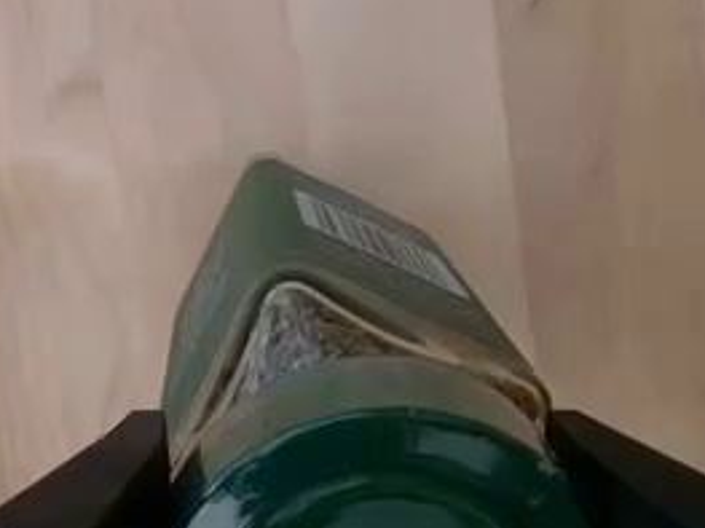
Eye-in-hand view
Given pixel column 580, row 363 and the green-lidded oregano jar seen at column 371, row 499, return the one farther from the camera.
pixel column 580, row 363
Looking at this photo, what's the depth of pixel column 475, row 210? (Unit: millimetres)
212
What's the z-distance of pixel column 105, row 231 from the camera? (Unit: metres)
0.211
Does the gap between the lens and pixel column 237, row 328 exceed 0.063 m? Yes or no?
Yes
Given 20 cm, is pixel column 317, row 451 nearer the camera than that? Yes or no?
Yes
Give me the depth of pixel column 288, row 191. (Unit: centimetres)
15.3
